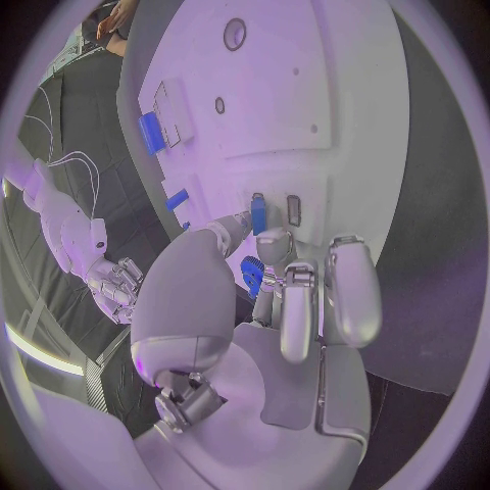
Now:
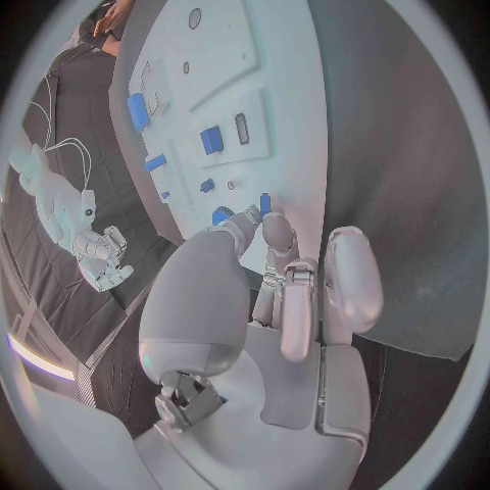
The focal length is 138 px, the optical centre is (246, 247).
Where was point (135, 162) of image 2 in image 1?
[148, 176]
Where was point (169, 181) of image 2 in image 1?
[192, 215]
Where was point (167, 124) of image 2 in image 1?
[191, 159]
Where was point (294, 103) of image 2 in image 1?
[360, 209]
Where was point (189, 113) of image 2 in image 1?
[222, 161]
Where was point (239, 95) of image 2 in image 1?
[298, 174]
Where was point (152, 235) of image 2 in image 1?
[164, 237]
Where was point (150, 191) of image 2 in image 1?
[166, 207]
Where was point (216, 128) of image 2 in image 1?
[262, 198]
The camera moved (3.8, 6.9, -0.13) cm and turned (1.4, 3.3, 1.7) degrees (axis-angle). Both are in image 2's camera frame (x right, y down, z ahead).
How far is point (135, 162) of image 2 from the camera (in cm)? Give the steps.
Match in image 1: (148, 176)
Lens distortion: too large to triangulate
Depth ≈ 36.9 cm
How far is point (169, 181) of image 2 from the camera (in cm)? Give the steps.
Match in image 1: (192, 215)
Lens distortion: too large to triangulate
Depth ≈ 24.6 cm
